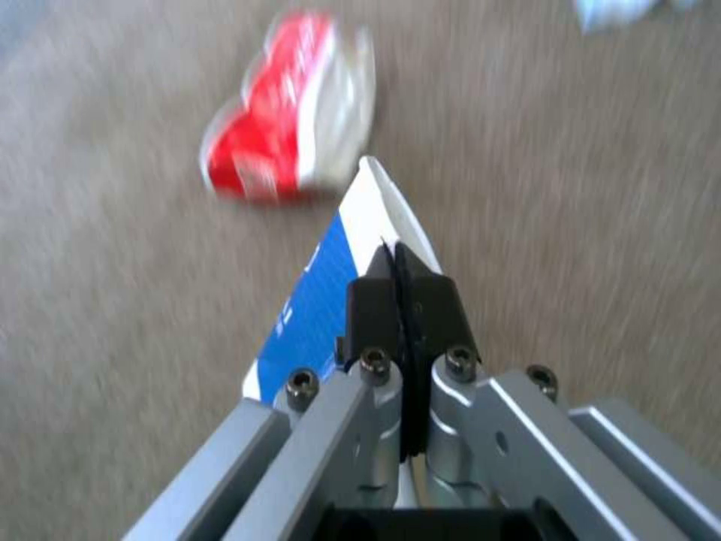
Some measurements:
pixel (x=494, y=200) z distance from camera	24.2 cm
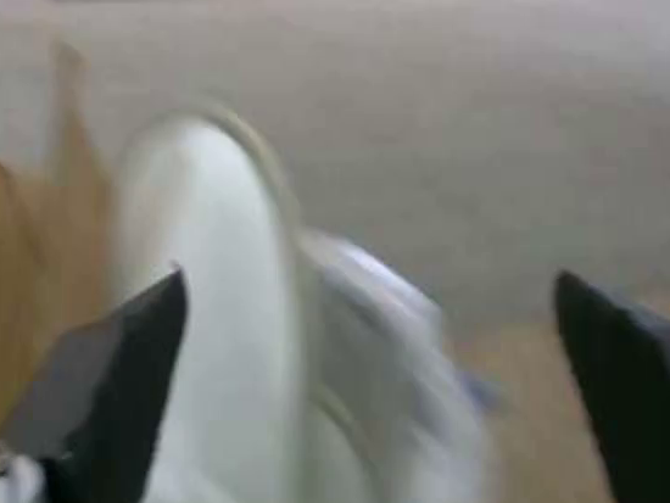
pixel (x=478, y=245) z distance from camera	113.5 cm
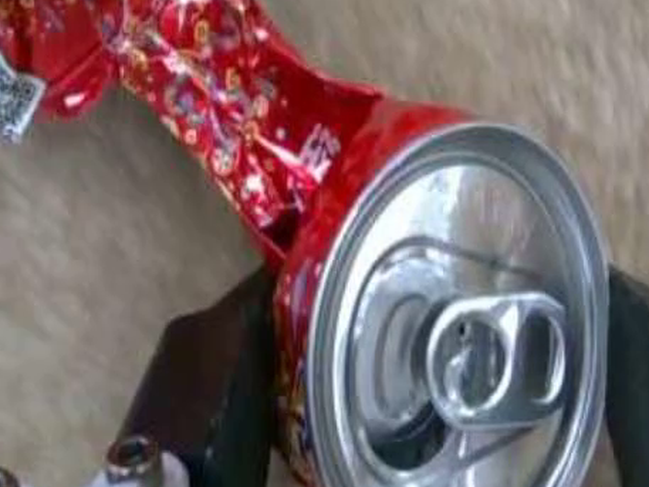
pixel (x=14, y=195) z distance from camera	13.0 cm
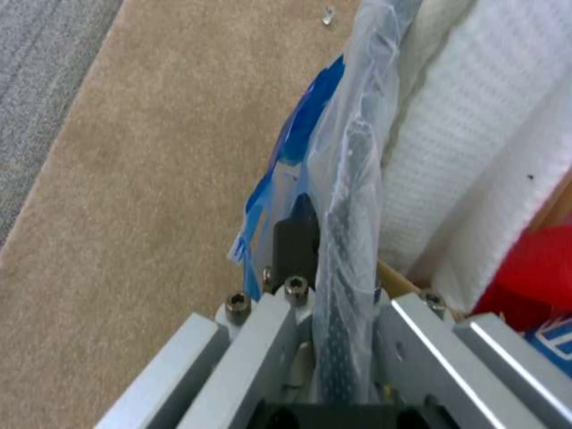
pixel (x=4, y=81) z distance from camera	44.0 cm
